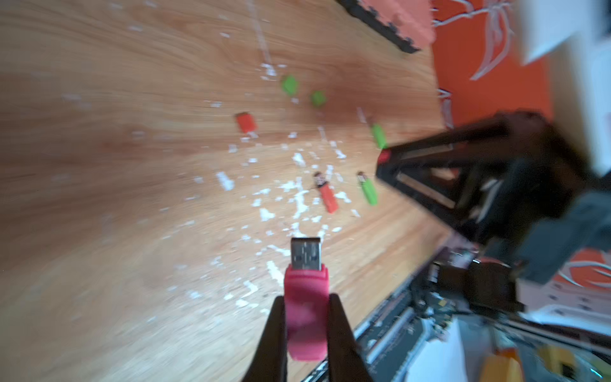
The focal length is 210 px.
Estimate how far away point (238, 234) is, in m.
0.22
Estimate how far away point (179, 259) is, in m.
0.19
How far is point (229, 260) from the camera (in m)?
0.21
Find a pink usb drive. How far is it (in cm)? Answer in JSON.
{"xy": [306, 276], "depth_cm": 8.3}
